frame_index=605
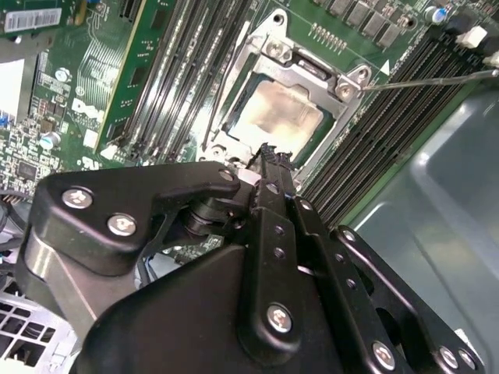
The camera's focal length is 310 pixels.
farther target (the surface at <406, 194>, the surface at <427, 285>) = The surface at <406, 194>
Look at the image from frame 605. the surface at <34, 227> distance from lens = 6.8 cm
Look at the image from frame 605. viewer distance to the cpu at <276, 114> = 17.9 cm
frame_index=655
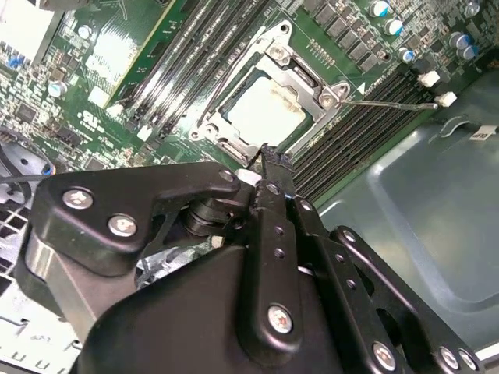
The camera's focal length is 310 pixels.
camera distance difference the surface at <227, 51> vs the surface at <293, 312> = 13.0 cm
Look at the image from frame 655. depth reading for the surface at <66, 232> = 6.3 cm
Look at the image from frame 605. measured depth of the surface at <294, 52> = 16.5 cm
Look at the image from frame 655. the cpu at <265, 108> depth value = 20.9 cm
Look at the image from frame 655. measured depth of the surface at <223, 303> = 6.8 cm
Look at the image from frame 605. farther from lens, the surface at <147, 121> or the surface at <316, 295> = The surface at <147, 121>
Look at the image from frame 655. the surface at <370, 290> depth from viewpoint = 10.3 cm
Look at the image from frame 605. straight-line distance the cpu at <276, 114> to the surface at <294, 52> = 3.4 cm
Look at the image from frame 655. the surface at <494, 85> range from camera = 19.2 cm
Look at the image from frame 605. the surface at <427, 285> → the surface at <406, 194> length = 6.1 cm
